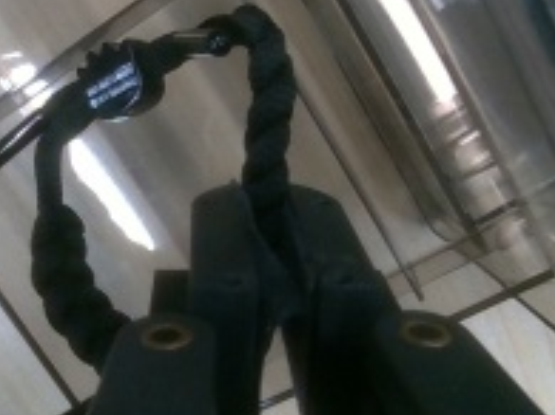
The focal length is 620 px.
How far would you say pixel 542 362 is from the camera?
18.2 cm

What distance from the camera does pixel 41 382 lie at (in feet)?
0.579

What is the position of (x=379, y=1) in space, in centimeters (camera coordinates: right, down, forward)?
(2.5, -5.1, 15.6)

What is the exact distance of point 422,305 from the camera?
17.6cm

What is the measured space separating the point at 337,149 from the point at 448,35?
0.039 metres

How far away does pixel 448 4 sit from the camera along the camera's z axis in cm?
15.7

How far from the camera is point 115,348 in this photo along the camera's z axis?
6.9cm

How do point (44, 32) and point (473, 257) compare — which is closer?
point (44, 32)

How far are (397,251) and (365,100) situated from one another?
4.2cm

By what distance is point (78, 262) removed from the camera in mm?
106

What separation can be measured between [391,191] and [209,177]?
4.8 centimetres

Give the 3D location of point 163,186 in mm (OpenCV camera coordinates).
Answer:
(-31, -6, 165)

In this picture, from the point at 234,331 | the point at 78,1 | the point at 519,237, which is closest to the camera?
the point at 234,331

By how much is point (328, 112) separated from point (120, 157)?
0.056 m

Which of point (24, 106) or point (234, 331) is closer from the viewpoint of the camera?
point (234, 331)

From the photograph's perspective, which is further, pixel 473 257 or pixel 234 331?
pixel 473 257

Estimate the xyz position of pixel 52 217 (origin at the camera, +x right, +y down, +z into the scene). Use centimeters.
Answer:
(-4.3, 0.2, 11.5)

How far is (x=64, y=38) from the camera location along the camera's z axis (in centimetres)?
15.4

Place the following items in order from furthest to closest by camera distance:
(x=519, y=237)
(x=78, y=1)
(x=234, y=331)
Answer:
(x=519, y=237) → (x=78, y=1) → (x=234, y=331)

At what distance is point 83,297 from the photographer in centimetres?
9.7

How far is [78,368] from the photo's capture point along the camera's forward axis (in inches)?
6.94

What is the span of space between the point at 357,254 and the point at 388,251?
3.44 inches

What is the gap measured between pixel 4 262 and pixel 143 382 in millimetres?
122
